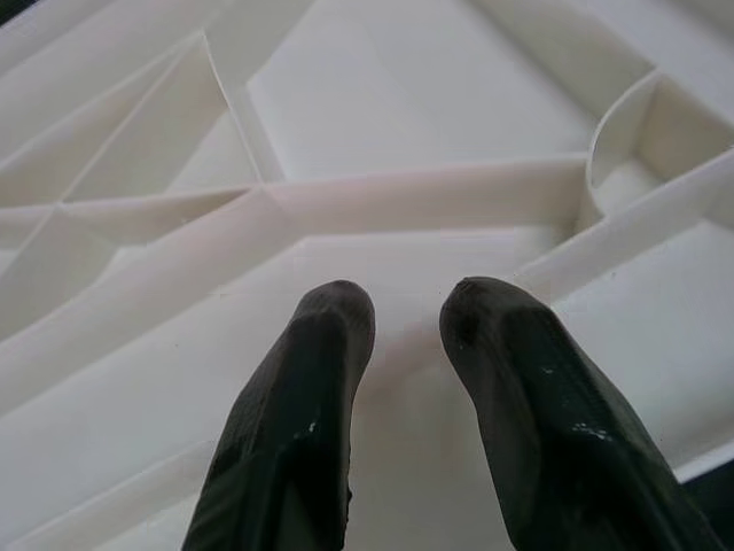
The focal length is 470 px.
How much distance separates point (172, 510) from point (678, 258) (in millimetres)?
146

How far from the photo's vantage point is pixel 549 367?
6.3cm

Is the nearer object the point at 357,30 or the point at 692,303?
the point at 692,303

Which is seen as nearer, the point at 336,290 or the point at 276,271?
the point at 336,290

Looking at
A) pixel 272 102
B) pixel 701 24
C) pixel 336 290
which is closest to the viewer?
pixel 336 290

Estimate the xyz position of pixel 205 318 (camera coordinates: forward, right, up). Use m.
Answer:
(0.154, -0.055, -0.015)

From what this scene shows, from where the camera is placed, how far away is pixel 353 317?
8.5 centimetres

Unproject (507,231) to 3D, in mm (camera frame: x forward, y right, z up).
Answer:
(136, 40, 13)

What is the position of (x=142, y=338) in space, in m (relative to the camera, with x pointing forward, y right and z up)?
(0.158, -0.079, -0.022)

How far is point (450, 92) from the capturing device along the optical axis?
0.543 feet

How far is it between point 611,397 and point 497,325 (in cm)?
1.9

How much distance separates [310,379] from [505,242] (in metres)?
0.087

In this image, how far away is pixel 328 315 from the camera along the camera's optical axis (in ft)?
0.262

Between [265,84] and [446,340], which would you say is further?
[265,84]

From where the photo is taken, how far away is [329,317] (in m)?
0.079

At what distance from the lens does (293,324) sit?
0.080m

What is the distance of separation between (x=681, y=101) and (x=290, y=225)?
11.3 centimetres

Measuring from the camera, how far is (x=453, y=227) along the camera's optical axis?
0.141 m

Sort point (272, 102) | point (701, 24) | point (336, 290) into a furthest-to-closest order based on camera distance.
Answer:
1. point (272, 102)
2. point (701, 24)
3. point (336, 290)

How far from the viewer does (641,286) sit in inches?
4.50

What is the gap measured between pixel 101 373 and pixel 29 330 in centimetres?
2.8

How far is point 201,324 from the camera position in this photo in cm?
15.4
